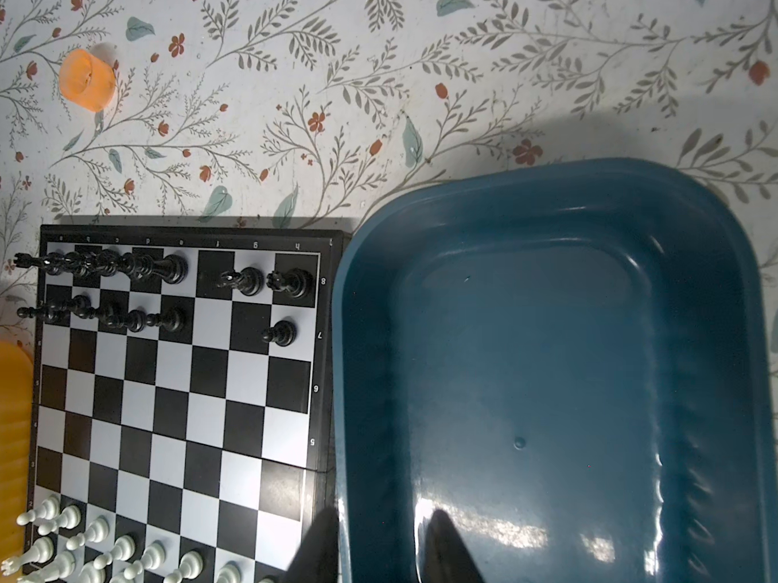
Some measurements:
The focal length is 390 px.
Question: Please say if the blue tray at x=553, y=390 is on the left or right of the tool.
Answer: Right!

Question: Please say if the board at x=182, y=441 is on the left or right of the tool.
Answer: Left!

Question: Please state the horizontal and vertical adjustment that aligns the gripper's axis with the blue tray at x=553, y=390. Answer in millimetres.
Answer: Move 95 mm to the right and 44 mm down.

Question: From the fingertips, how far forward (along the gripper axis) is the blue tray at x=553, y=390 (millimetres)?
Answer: Estimated 107 mm.

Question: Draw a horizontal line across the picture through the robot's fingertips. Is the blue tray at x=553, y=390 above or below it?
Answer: In the picture, the blue tray at x=553, y=390 is above the robot's fingertips.

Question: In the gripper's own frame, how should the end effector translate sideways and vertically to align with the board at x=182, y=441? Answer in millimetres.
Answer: In the end effector's frame, pointing the fingers straight at the board at x=182, y=441 calls for a shift of 141 mm to the left and 114 mm down.

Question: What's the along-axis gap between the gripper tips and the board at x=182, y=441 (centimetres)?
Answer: Around 14.7 cm to go.

